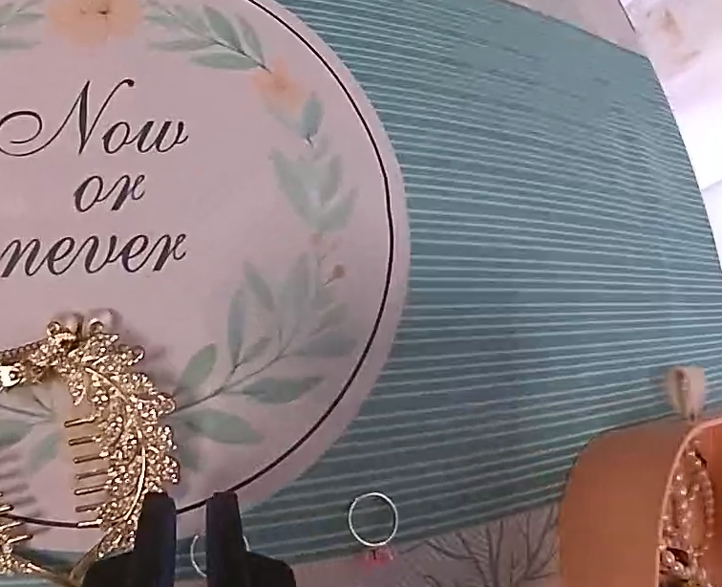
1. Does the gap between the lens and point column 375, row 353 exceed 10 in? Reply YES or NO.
NO
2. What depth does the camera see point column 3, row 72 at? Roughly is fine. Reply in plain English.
I'd say 6 in.
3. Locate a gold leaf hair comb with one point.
column 41, row 445
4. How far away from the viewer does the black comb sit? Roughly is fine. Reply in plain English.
I can't tell, because I don't see any black comb.
